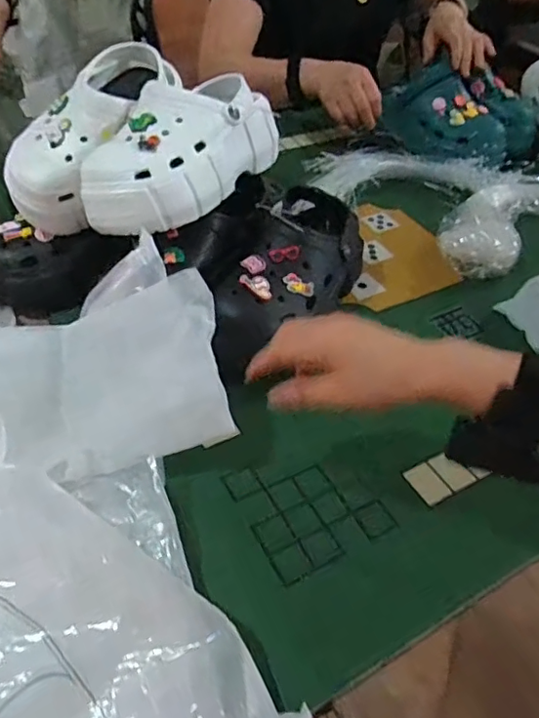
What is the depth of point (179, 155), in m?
0.573
